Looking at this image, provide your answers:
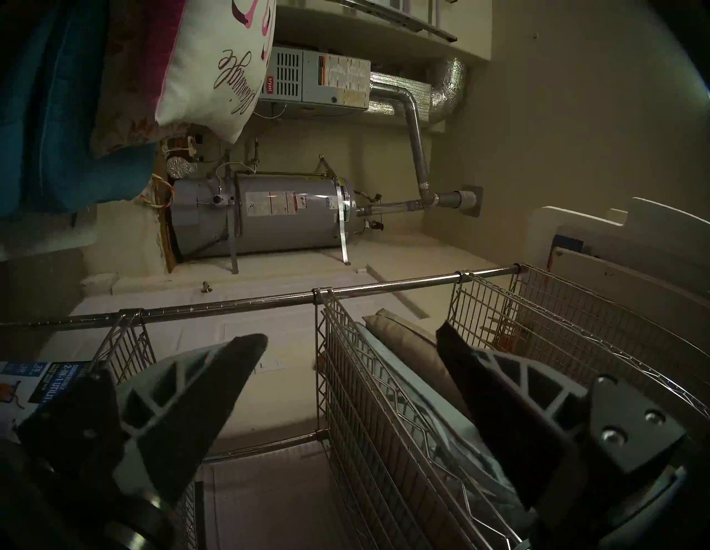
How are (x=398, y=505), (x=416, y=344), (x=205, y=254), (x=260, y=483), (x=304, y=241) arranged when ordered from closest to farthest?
(x=398, y=505) → (x=416, y=344) → (x=260, y=483) → (x=205, y=254) → (x=304, y=241)

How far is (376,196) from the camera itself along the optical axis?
2749 millimetres

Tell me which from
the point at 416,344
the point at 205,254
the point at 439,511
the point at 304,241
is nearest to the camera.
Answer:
the point at 439,511

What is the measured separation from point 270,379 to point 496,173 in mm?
2316

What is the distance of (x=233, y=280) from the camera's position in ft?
5.890

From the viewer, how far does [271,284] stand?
176.1cm

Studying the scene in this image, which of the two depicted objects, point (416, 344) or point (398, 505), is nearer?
point (398, 505)

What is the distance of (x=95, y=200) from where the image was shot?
35.7 cm

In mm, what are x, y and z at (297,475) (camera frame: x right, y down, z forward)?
(-160, 613, 720)

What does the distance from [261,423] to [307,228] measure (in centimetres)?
160.7

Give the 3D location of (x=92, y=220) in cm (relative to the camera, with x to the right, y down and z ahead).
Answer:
(-64.4, -11.9, 56.1)

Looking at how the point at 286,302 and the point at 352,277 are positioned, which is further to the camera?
the point at 352,277

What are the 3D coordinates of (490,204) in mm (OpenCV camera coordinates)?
(1223, -567, 2290)

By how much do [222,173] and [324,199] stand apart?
2.741 feet

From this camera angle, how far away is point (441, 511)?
0.233m

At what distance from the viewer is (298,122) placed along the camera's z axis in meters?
2.328

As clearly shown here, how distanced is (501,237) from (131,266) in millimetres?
2830

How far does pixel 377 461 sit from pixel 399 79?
2.471 m

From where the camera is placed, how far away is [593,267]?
58.5cm

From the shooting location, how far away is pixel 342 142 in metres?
2.545

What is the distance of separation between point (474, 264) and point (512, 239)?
1.226 ft

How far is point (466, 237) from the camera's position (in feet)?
8.499

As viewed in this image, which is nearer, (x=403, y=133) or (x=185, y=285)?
(x=185, y=285)
